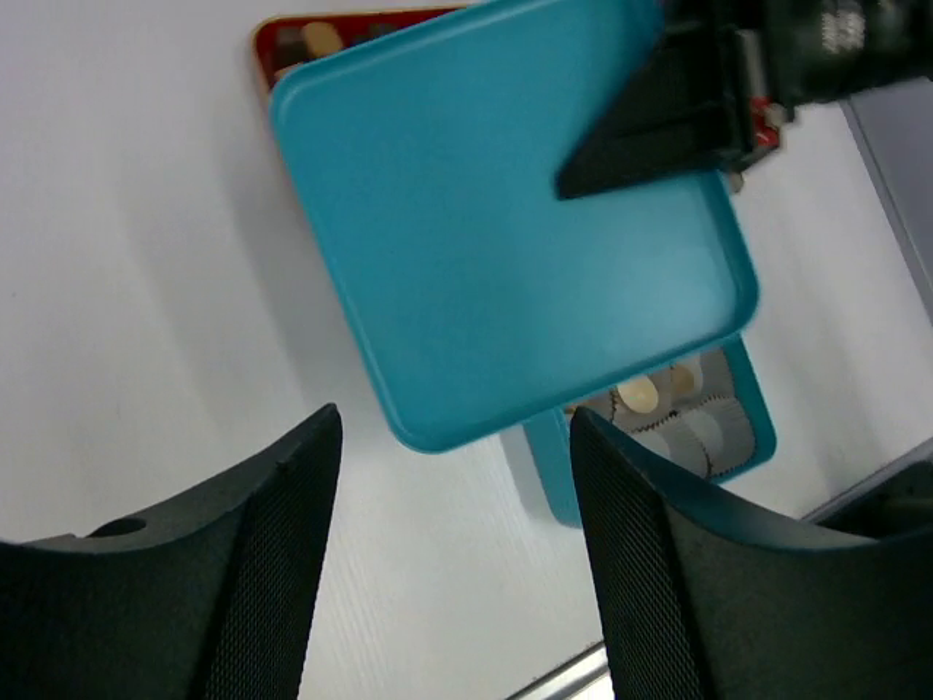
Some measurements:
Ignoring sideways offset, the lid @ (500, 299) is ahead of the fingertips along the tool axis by 4.4in.
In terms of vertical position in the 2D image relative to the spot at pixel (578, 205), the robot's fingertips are further down.
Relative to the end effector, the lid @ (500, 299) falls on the right.
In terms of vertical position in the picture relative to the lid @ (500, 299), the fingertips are further down.
